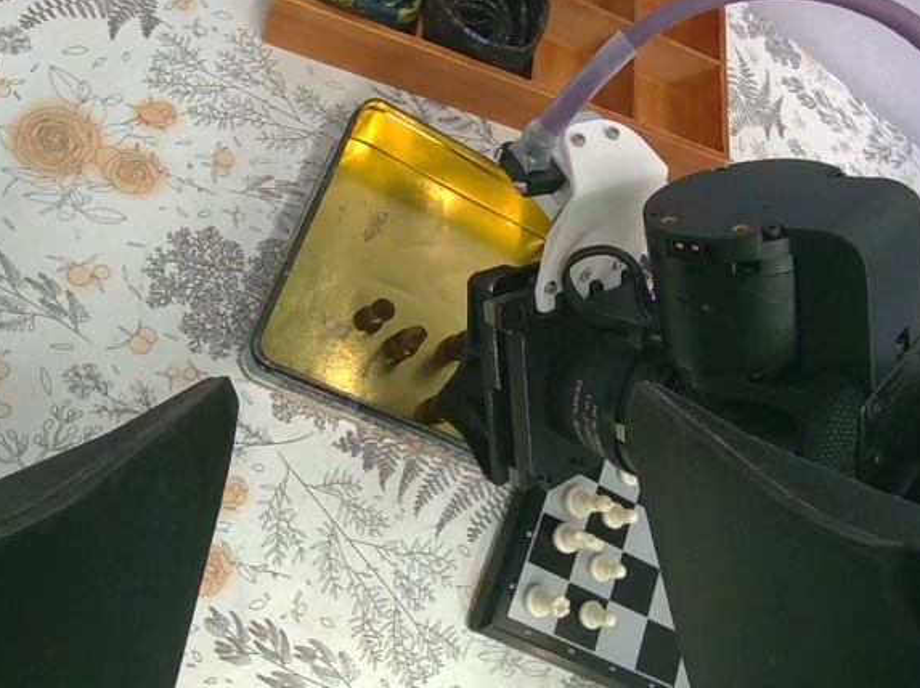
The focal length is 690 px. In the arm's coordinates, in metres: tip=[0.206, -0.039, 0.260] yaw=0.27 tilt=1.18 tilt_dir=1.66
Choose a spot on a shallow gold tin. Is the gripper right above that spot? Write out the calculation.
Shallow gold tin: at (419, 218)
Where the gripper would land: (256, 461)
Error right in the picture ≈ 0.093 m
Error up in the picture ≈ 0.156 m
Picture right, in the arm's axes = (cos(yaw), sin(yaw)) = (cos(0.27), sin(0.27)) = (0.964, 0.267)
Picture up, in the arm's axes = (-sin(yaw), cos(yaw)) = (-0.267, 0.964)
Move = error right · picture right + error up · picture up = 0.093 · (0.964, 0.267) + 0.156 · (-0.267, 0.964) = (0.048, 0.175) m
New position = tip + move = (0.206, -0.039) + (0.048, 0.175) = (0.254, 0.136) m
Length of the move = √(0.048² + 0.175²) = 0.181 m
Lined up (within 0.02 m)? 0.181 ≥ 0.02, so no
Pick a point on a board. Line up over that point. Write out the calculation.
Board: at (623, 655)
Where the gripper would land: (256, 461)
Error right in the picture ≈ 0.227 m
Error up in the picture ≈ -0.114 m
Picture right, in the arm's axes = (cos(yaw), sin(yaw)) = (cos(0.27), sin(0.27)) = (0.964, 0.267)
Picture up, in the arm's axes = (-sin(yaw), cos(yaw)) = (-0.267, 0.964)
Move = error right · picture right + error up · picture up = 0.227 · (0.964, 0.267) + (-0.114) · (-0.267, 0.964) = (0.249, -0.049) m
New position = tip + move = (0.206, -0.039) + (0.249, -0.049) = (0.455, -0.088) m
Length of the move = √(0.249² + (-0.049)²) = 0.254 m
Lined up before the move (within 0.02 m)? 0.254 ≥ 0.02, so no
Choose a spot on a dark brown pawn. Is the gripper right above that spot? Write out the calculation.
Dark brown pawn: at (373, 315)
Where the gripper would land: (256, 461)
Error right in the picture ≈ 0.057 m
Error up in the picture ≈ 0.081 m
Picture right, in the arm's axes = (cos(yaw), sin(yaw)) = (cos(0.27), sin(0.27)) = (0.964, 0.267)
Picture up, in the arm's axes = (-sin(yaw), cos(yaw)) = (-0.267, 0.964)
Move = error right · picture right + error up · picture up = 0.057 · (0.964, 0.267) + 0.081 · (-0.267, 0.964) = (0.033, 0.093) m
New position = tip + move = (0.206, -0.039) + (0.033, 0.093) = (0.239, 0.054) m
Length of the move = √(0.033² + 0.093²) = 0.099 m
Lined up (within 0.02 m)? 0.099 ≥ 0.02, so no
